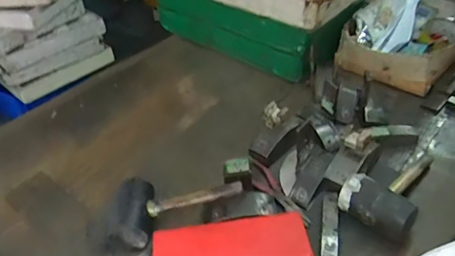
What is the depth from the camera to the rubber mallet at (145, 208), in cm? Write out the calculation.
Edges: (126, 248), (241, 181)
True size across the line of sight ≈ 22.7 cm
Apparent size = sqrt((241 - 126)^2 + (248 - 181)^2) = 133 px
Focal length ≈ 420 px
Depth = focal length * true size / apparent size = 420 * 22.7 / 133 = 71.7 cm
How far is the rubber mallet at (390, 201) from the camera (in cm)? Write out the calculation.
Edges: (424, 155), (399, 239)
True size across the line of sight ≈ 16.1 cm
Apparent size = sqrt((424 - 399)^2 + (239 - 155)^2) = 88 px
Depth = focal length * true size / apparent size = 420 * 16.1 / 88 = 76.8 cm
